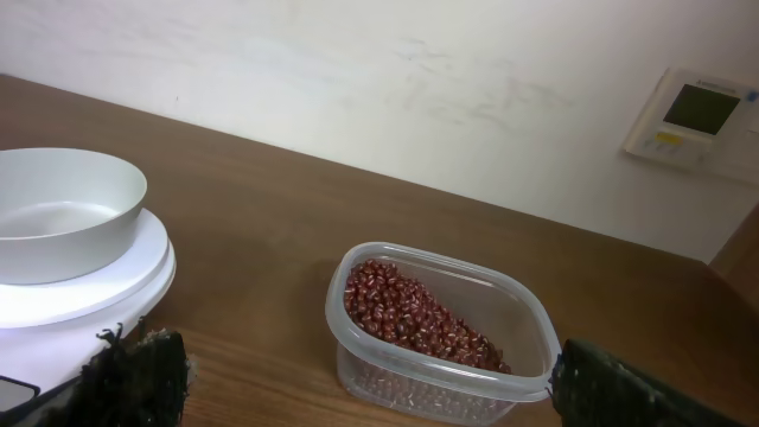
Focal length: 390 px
Q: Which sits nearest the claw tips: the white bowl seen at (72, 190) or the scale seen at (56, 313)?
A: scale
